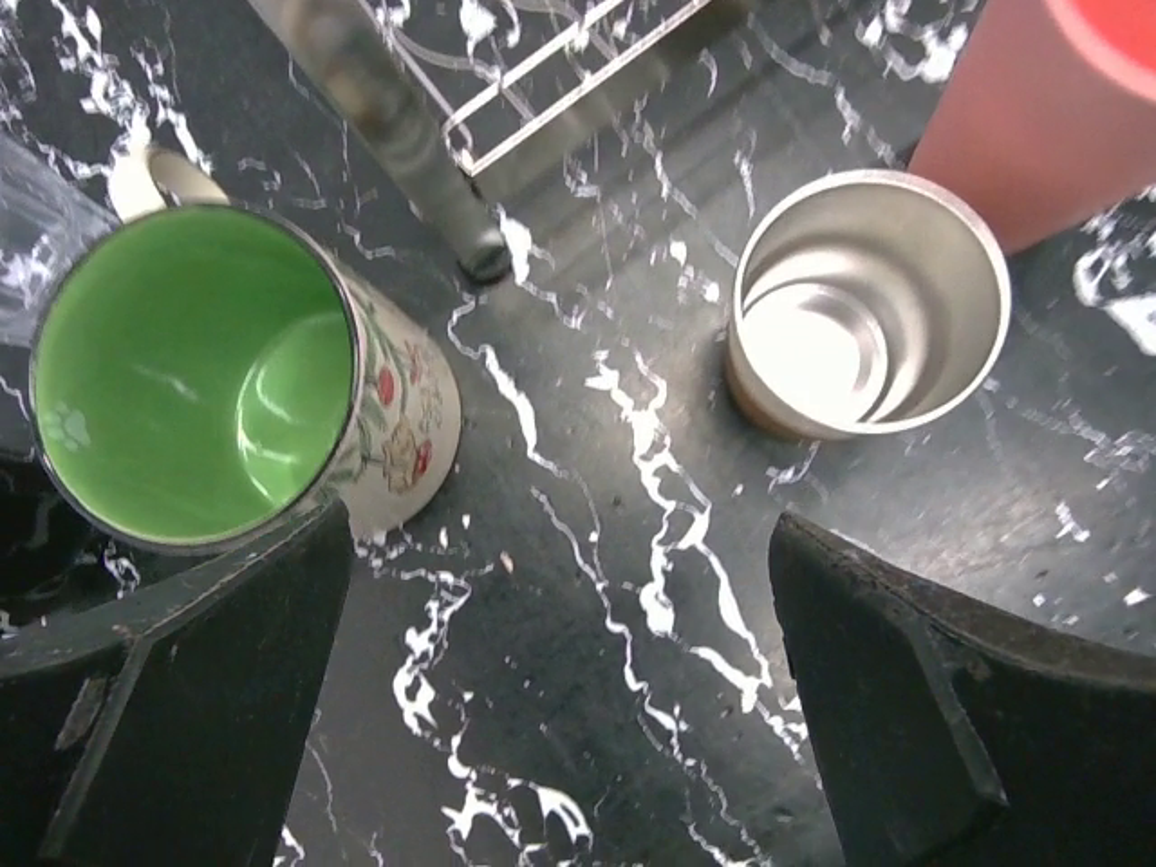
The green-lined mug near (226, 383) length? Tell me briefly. Approximately 136 millimeters.
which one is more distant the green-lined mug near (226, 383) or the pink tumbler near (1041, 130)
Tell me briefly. That would be the green-lined mug.
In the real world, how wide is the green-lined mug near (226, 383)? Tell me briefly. 96 millimeters wide.
